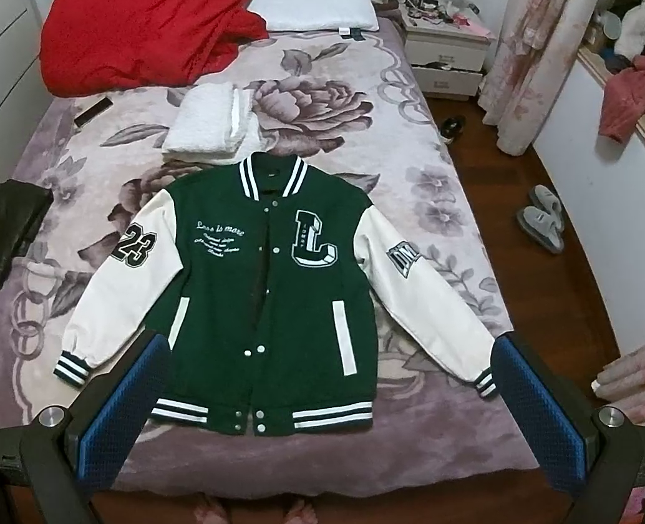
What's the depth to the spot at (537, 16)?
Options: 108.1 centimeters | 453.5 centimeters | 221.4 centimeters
108.1 centimeters
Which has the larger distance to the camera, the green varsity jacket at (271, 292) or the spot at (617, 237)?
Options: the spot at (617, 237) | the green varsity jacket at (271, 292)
the spot at (617, 237)
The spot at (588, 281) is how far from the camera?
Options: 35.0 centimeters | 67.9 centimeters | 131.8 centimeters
131.8 centimeters
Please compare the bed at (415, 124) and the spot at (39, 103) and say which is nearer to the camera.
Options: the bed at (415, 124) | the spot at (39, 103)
the bed at (415, 124)
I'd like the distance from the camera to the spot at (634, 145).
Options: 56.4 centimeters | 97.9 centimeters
97.9 centimeters
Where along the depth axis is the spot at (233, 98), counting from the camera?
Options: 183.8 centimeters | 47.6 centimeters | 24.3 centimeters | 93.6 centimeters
93.6 centimeters
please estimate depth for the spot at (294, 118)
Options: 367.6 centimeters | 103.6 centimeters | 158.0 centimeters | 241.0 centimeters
103.6 centimeters
